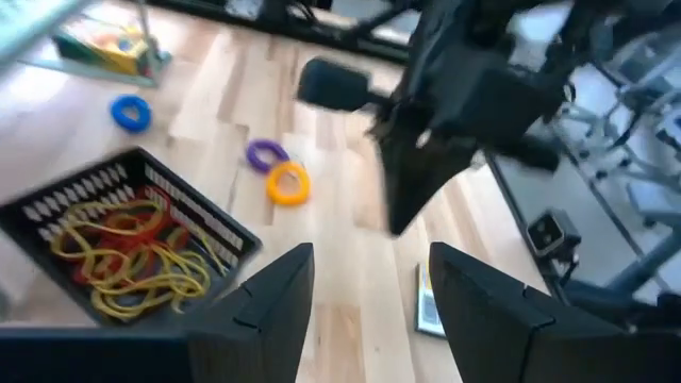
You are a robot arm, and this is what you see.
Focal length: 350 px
What is the separation between the fingertips and the basket at pixel (108, 182) (millimeters)? No need to be exact. About 288mm
